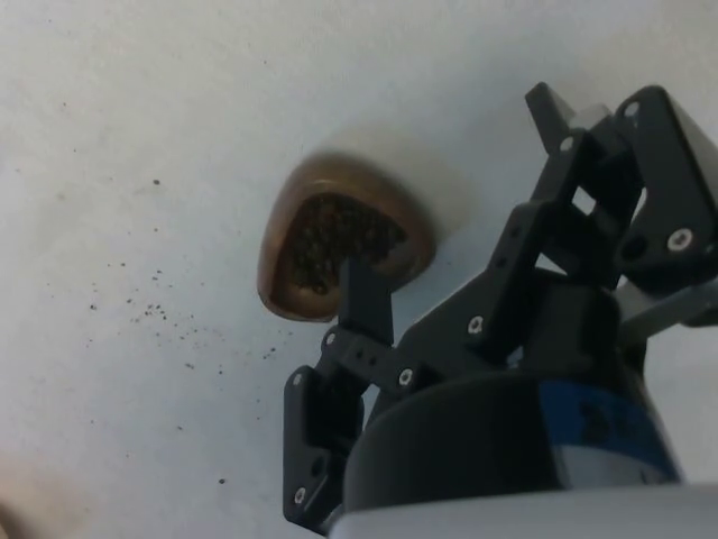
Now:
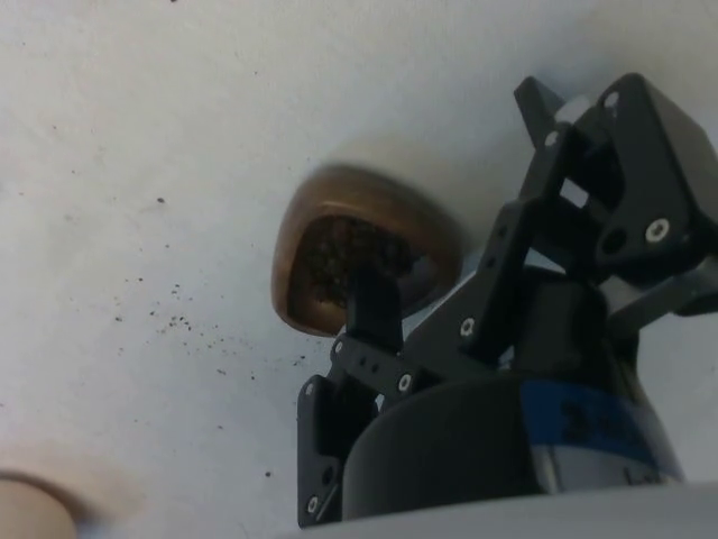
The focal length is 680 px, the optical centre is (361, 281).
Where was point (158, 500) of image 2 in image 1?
[102, 514]
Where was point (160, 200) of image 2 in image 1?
[156, 182]
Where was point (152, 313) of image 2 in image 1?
[128, 301]
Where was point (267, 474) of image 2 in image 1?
[221, 481]
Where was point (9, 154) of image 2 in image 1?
[13, 129]
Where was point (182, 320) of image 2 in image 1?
[158, 309]
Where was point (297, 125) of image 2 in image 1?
[297, 113]
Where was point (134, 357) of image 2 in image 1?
[102, 349]
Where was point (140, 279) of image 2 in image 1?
[123, 264]
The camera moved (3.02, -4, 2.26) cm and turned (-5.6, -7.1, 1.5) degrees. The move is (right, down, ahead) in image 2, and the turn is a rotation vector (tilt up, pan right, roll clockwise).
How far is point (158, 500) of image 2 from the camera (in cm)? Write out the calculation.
Match in image 1: (102, 514)
Lens distortion: small
With the camera's turn undone = (102, 514) rotated by (5.6, 7.1, -1.5) degrees = (205, 440)
Disparity in y = 440 − 500 = -60 px
Pixels from centre = 440 − 281 = 159 px
Depth = (focal length × move down − pixels from centre × move ahead) / disparity = (680 × (-4) − 159 × 2.26) / (-60) = (-2720 − 359.34) / (-60) = -3079.34 / (-60) = 51.3 cm
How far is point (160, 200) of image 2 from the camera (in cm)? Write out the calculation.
Match in image 1: (156, 182)
Lens distortion: small
With the camera's turn undone = (156, 182) rotated by (5.6, 7.1, -1.5) degrees = (239, 121)
Disparity in x = 239 − 160 = 79 px
Pixels from centre = 239 − 361 = -122 px
Depth = (focal length × move right − pixels from centre × move ahead) / disparity = (680 × 3.02 − (-122) × 2.26) / 79 = (2053.6 − (-275.72)) / 79 = 2329.32 / 79 = 29.5 cm
